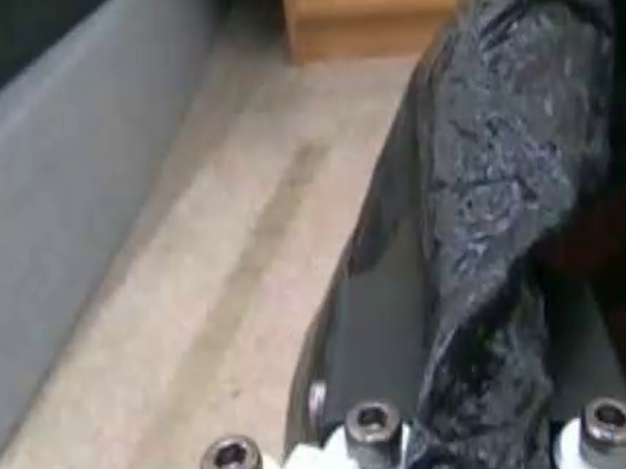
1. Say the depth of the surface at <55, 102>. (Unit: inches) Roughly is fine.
roughly 28 in
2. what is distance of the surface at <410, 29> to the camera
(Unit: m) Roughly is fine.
roughly 1.04 m
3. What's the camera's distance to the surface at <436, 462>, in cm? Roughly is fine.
roughly 10 cm
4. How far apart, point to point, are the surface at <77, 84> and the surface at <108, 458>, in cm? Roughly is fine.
roughly 30 cm
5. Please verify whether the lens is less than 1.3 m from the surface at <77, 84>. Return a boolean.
true
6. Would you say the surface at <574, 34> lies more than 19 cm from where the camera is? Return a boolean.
false
